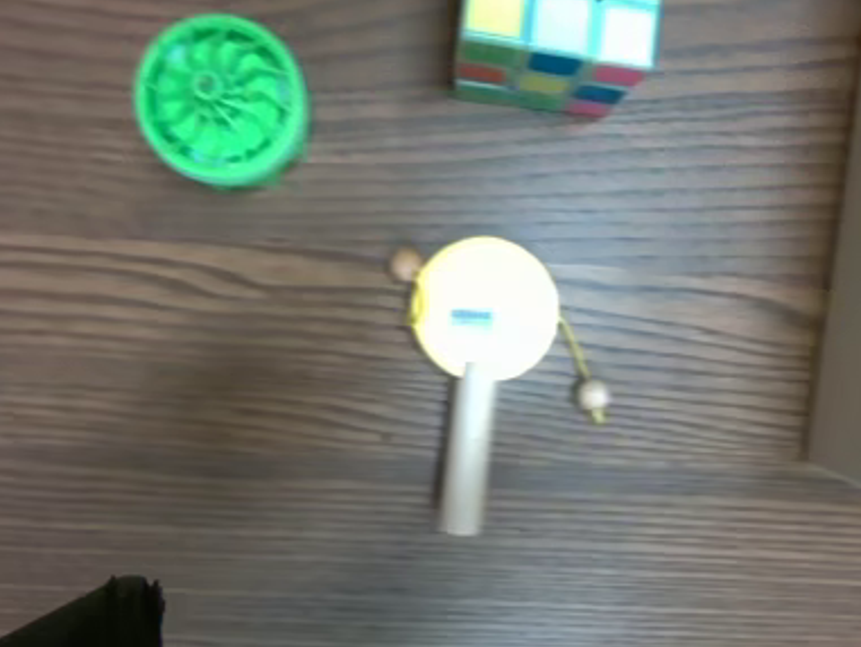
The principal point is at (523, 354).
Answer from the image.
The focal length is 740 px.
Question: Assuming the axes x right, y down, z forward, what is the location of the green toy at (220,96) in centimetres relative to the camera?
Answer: -9.4, -8.0, 22.6

